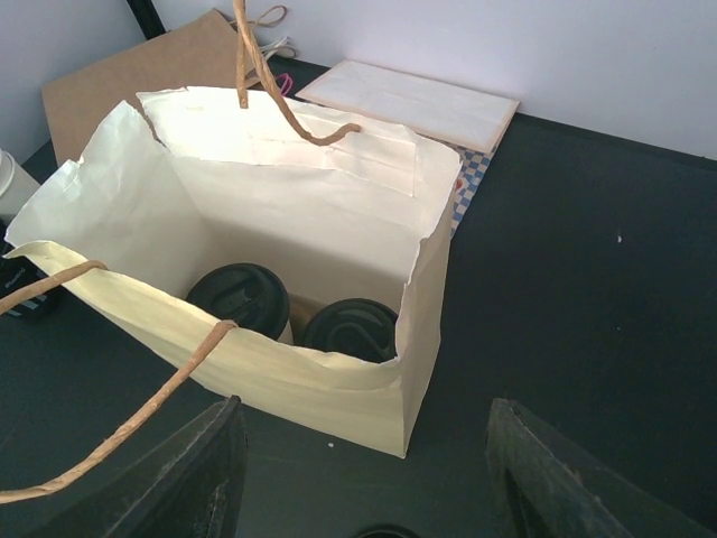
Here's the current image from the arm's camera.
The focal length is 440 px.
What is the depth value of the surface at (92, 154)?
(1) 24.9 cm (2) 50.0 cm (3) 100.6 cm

(1)

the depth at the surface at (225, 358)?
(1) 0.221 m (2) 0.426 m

(1)

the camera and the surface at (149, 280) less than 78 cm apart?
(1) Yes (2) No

(1)

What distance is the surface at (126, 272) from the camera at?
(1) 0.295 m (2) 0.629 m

(1)

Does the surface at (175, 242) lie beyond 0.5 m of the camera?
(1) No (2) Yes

(1)

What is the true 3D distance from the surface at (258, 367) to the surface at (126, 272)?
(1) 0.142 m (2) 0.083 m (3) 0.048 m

(1)

